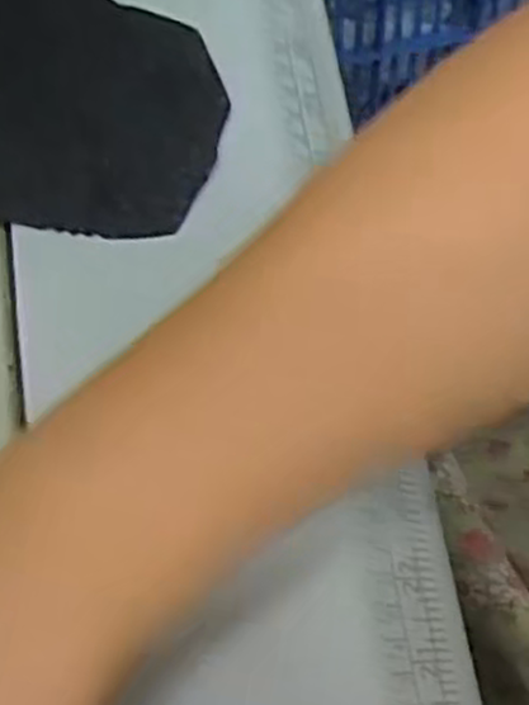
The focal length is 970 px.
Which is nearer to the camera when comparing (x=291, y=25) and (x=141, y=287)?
(x=141, y=287)

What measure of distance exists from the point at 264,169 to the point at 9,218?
3.41 inches

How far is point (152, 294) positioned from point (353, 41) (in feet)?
1.702

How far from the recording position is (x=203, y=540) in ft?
0.721

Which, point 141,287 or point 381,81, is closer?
point 141,287

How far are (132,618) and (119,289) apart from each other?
0.135 metres

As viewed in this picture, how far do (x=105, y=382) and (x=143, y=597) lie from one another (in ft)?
0.163

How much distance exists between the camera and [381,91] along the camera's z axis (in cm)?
84.4

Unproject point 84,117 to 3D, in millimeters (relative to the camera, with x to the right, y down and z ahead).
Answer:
(-60, -77, 345)

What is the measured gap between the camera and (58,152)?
34.0 cm

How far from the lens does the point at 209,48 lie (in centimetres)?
36.1

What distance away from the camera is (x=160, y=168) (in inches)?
13.30

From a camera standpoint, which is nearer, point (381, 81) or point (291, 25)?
point (291, 25)

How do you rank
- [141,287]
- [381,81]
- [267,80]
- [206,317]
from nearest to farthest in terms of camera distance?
[206,317] < [141,287] < [267,80] < [381,81]

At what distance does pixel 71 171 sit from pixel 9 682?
183 millimetres

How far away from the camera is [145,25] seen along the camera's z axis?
0.365 meters

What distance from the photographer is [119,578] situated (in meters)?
0.217

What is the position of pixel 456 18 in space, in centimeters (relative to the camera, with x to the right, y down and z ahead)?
(15.1, -25.6, 79.6)

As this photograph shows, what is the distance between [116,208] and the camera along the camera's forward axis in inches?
13.13

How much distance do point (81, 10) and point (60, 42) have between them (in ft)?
0.056

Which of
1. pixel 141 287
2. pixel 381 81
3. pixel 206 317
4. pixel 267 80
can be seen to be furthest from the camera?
pixel 381 81

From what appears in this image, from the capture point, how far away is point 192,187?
1.105 feet

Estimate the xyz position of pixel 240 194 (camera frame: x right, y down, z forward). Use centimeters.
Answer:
(-0.8, -5.1, 33.8)
